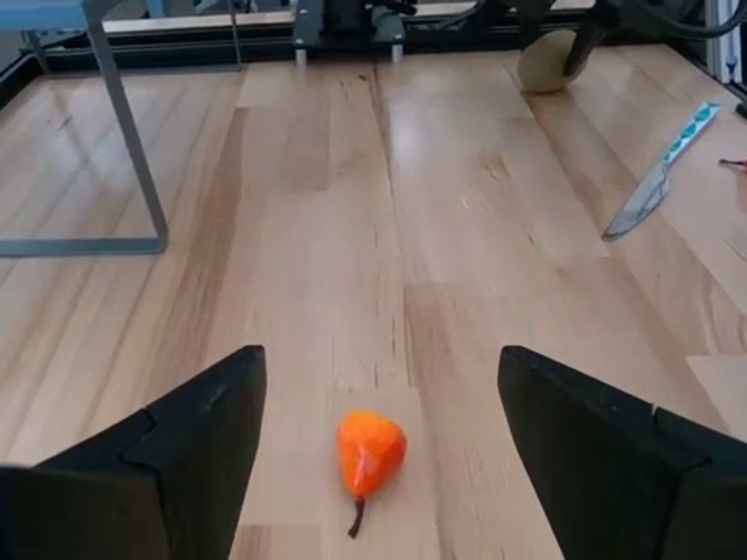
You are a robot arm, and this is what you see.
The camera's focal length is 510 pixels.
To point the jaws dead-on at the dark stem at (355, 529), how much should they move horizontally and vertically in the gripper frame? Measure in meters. left by 0.004 meters, down by 0.108 meters
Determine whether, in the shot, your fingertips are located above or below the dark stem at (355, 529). above
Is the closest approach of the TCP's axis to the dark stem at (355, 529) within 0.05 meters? nope
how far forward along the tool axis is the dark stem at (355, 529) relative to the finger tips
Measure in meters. 0.062 meters
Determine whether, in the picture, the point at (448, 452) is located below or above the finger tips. below
